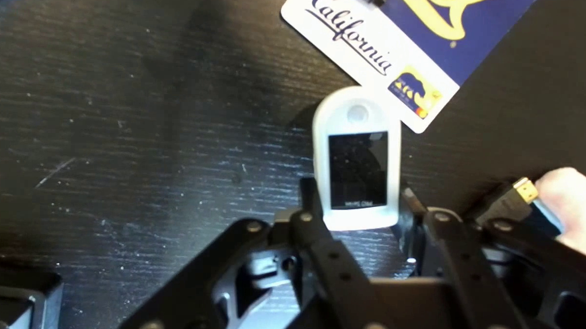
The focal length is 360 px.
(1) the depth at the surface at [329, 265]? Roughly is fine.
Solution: 4 in
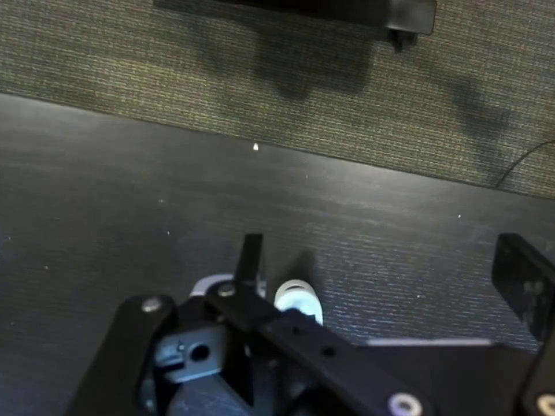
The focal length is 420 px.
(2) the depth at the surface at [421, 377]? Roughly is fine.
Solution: 3 in
